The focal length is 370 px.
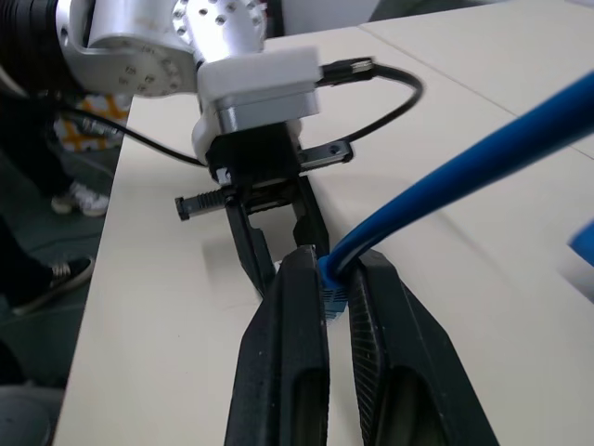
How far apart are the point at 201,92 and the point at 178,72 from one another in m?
0.089

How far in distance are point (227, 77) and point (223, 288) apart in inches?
5.00

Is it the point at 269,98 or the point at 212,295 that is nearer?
the point at 269,98

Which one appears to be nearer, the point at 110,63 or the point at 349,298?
the point at 349,298

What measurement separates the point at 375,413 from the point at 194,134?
0.180 metres

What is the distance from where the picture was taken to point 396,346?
61mm

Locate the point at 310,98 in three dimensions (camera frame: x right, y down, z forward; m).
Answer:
(0.007, -0.051, 0.144)

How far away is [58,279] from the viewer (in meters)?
1.000

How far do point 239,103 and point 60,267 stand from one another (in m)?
1.098

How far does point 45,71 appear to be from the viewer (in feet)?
0.694

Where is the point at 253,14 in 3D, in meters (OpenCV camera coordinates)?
(-0.022, -0.116, 0.196)

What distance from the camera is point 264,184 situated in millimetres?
192

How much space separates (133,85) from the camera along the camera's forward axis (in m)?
0.224

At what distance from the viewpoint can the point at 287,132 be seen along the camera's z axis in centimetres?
18.9

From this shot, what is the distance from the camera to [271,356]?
61 millimetres

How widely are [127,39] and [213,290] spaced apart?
0.478ft

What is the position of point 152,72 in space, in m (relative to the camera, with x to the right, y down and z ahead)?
(-0.083, -0.090, 0.211)

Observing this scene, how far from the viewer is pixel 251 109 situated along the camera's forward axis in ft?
0.458

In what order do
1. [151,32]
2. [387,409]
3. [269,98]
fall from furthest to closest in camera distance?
[151,32] > [269,98] > [387,409]

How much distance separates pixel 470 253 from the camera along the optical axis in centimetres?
23.0

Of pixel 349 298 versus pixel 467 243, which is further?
pixel 467 243

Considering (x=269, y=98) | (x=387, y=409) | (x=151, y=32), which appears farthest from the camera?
(x=151, y=32)

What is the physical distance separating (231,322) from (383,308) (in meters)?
0.149
